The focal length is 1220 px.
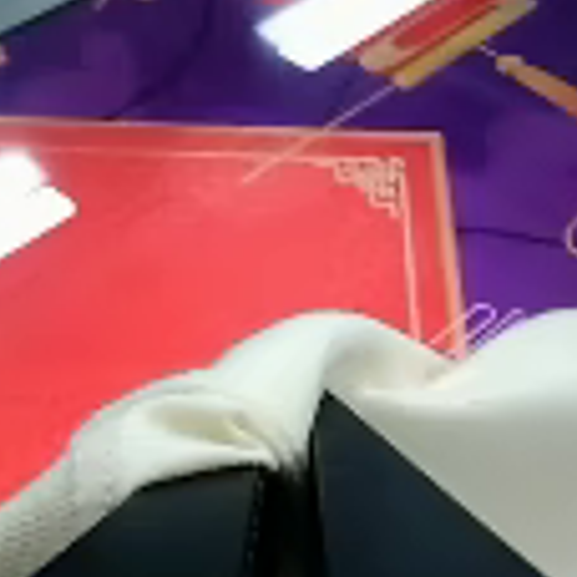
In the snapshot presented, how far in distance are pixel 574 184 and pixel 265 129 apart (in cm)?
27.1

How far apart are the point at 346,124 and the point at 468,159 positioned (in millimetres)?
113

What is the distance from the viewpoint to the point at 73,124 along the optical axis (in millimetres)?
1070

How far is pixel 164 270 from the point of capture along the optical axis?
955 mm

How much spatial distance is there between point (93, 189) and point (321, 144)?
0.661 feet

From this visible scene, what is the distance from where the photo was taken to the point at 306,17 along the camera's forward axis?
1.182m

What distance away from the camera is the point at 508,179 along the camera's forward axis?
1035 millimetres

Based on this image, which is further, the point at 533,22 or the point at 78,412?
the point at 533,22

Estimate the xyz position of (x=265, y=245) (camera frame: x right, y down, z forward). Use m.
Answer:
(-0.018, -0.035, 0.976)

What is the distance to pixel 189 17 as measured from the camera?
1177 millimetres

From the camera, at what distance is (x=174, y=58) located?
1134 millimetres

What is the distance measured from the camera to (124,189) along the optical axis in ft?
3.331

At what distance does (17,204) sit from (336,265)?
0.269m

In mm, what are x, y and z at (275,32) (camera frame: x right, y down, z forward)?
(-12, -247, 1164)

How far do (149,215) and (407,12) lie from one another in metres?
0.370

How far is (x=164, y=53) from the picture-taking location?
44.78 inches

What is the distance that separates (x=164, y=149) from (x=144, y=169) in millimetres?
31

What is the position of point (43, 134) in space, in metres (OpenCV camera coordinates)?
(-0.215, -0.135, 1.060)

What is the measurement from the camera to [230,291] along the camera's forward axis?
943 mm
